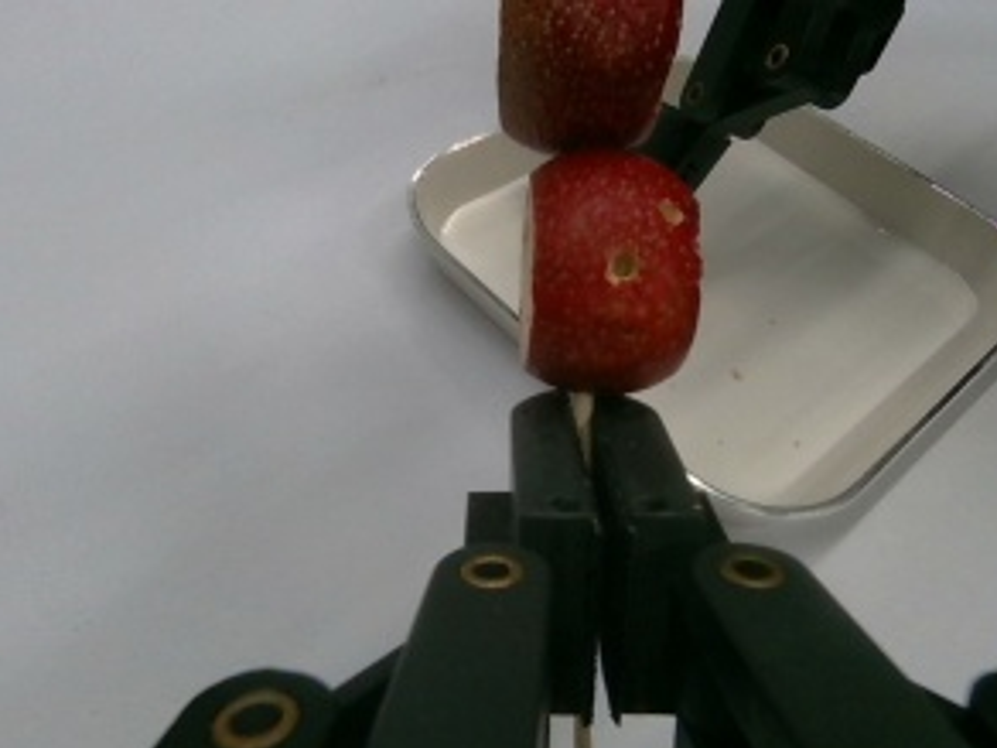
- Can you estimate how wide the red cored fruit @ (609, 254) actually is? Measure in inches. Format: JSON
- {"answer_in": 0.9}
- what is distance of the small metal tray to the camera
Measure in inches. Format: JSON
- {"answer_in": 9.1}
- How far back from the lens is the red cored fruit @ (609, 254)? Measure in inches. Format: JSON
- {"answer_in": 3.5}
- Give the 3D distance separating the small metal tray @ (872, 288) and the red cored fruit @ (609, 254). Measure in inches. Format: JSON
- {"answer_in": 7.0}
